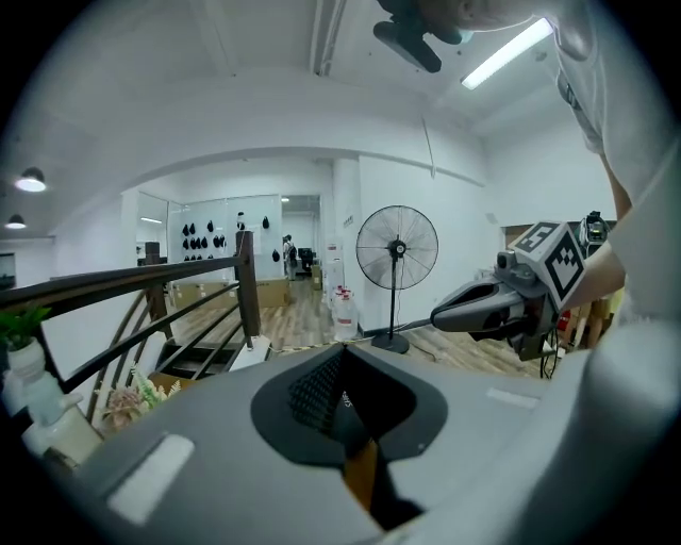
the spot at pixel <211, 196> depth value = 114 inches
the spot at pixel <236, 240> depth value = 58 inches
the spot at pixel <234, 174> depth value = 116 inches
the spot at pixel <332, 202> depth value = 137 inches
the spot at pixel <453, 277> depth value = 80 inches
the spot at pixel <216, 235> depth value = 119 inches
